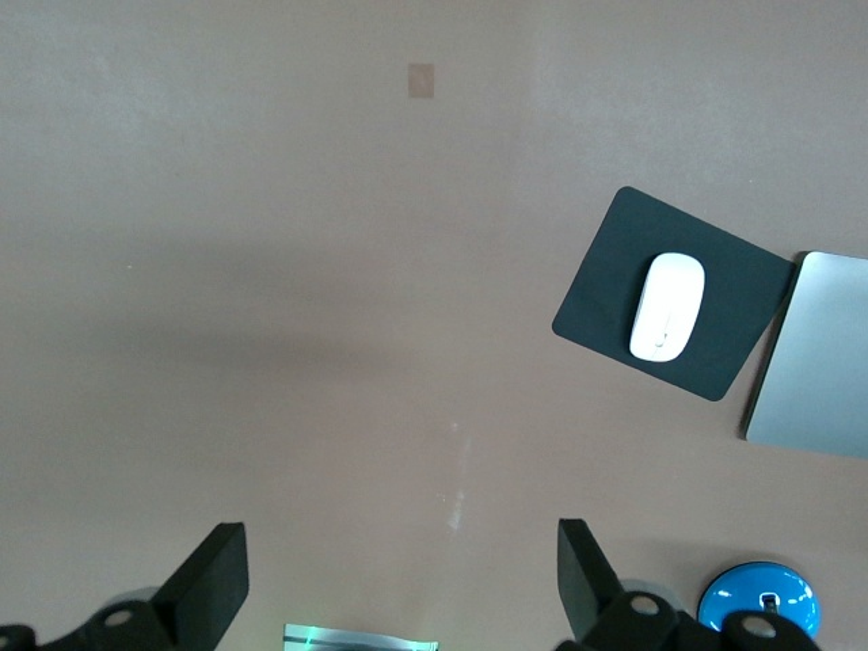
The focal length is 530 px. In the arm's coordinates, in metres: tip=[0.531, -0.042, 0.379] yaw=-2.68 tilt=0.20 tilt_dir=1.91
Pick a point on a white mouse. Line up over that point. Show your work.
White mouse: pixel (667, 312)
Spot straight below the gripper: (436, 285)
Gap right in the picture ≈ 0.228 m
Gap up in the picture ≈ -0.025 m
Picture right, in the arm's axes = (cos(yaw), sin(yaw)) = (cos(-2.68), sin(-2.68)) = (-0.895, -0.445)
Picture up, in the arm's axes = (-sin(yaw), cos(yaw)) = (0.445, -0.895)
Move = gap right × picture right + gap up × picture up = 0.228 × (-0.895, -0.445) + (-0.025) × (0.445, -0.895) = (-0.215, -0.079) m
Goal = tip + move = (0.531, -0.042) + (-0.215, -0.079) = (0.316, -0.121) m
Length of the move = √((-0.215)² + (-0.079)²) = 0.229 m
Already lined up (within 0.02 m)? 0.229 ≥ 0.02, so no
